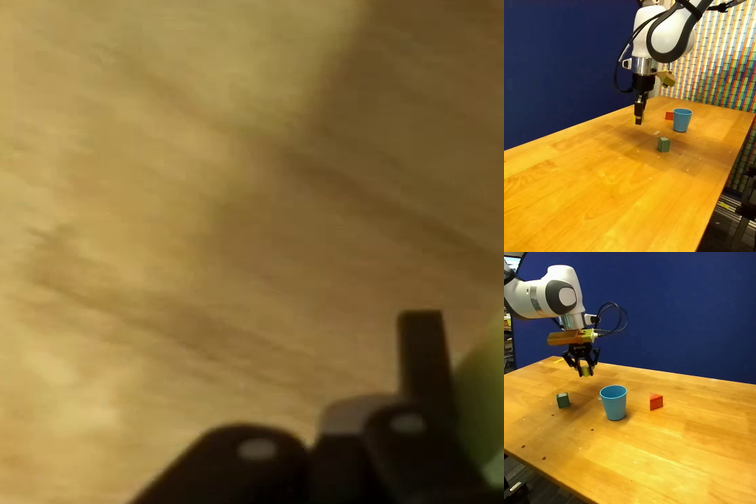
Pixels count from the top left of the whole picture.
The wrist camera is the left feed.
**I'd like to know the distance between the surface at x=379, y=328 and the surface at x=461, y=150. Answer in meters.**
about 0.047 m

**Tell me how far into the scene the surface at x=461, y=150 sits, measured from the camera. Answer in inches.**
about 8.5 in

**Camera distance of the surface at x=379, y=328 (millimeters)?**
about 234 mm

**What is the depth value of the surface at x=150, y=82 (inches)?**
about 8.8 in

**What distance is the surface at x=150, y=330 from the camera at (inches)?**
about 9.6 in

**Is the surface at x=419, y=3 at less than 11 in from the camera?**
yep

